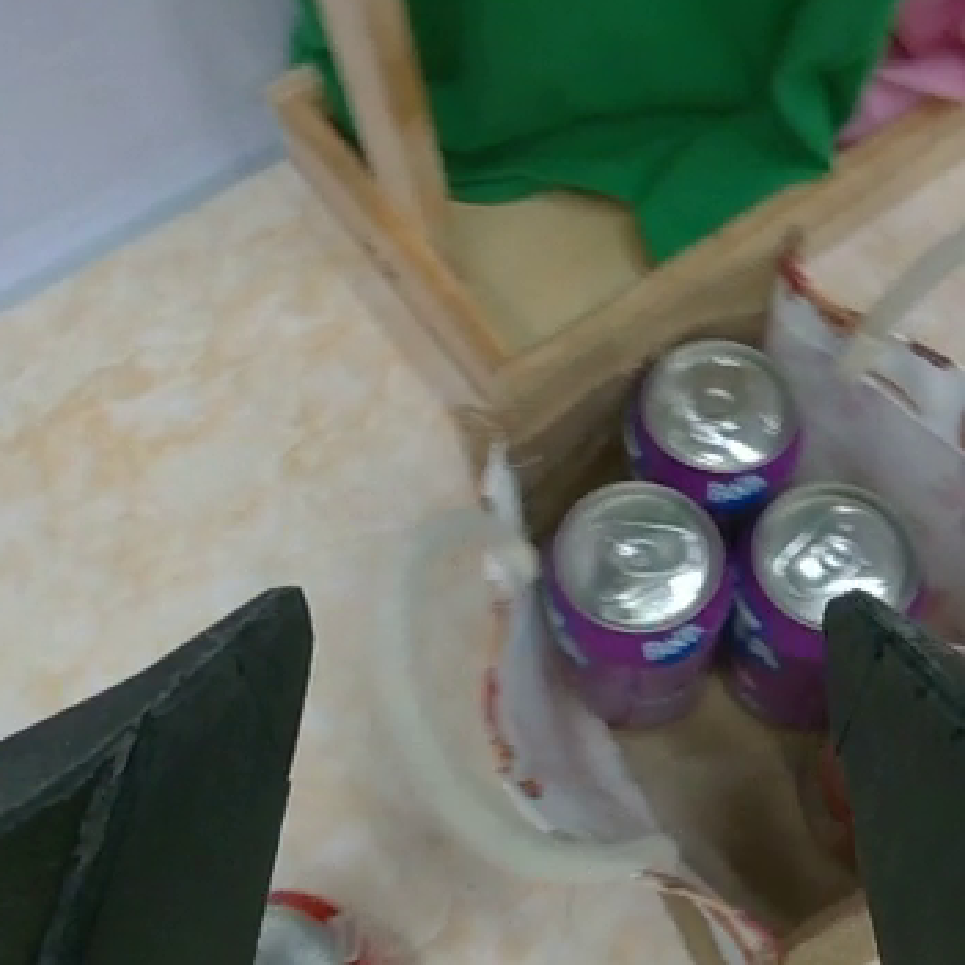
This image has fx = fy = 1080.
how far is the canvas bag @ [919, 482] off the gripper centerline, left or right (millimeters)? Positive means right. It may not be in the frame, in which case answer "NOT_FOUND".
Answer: +124
